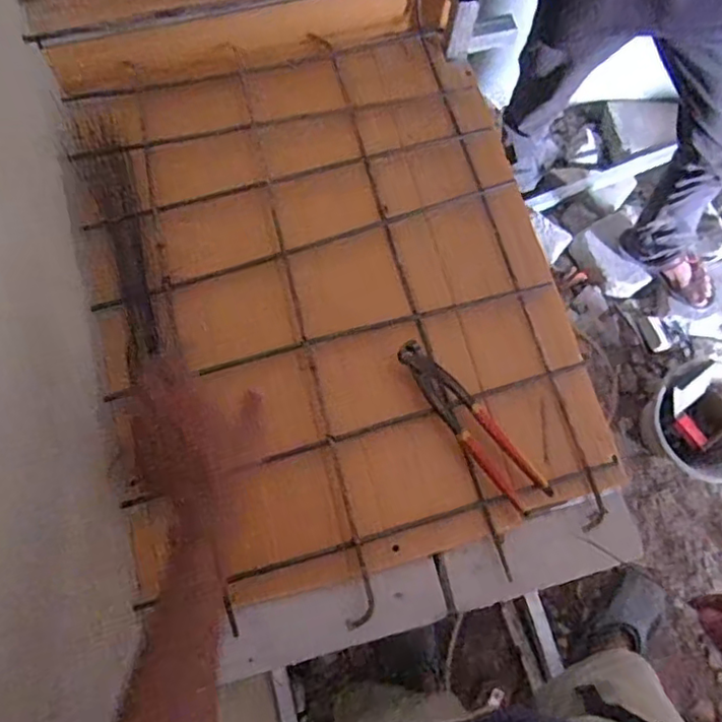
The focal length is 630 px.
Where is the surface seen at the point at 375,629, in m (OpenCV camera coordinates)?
(0.015, 0.286, 0.670)

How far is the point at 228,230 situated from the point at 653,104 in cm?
150.9

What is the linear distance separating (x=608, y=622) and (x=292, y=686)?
67.2cm

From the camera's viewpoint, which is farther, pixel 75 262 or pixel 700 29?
pixel 700 29

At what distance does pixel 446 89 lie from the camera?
0.837 m

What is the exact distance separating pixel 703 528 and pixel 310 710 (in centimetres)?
94.9

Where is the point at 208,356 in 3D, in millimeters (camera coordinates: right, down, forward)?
(-174, -5, 716)

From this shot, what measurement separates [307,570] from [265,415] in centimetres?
17.3

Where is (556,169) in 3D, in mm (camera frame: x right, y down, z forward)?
(550, -539, 1748)

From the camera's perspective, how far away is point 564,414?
70.9 cm

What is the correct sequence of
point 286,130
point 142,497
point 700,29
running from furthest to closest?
point 700,29 > point 286,130 > point 142,497

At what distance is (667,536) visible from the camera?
140.8cm

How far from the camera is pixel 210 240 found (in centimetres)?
76.6

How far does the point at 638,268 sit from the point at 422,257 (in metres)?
0.997

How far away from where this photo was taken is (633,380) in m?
1.524

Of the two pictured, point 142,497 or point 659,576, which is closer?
point 142,497

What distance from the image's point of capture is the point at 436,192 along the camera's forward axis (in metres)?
0.792

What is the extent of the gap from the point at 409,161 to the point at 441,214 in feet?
0.292

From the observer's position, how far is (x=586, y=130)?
174.8cm

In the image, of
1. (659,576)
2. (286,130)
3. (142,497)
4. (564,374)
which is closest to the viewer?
(142,497)

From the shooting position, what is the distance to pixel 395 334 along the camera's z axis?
0.744 meters

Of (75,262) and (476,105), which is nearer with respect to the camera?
(75,262)

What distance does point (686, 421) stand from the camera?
1364 mm
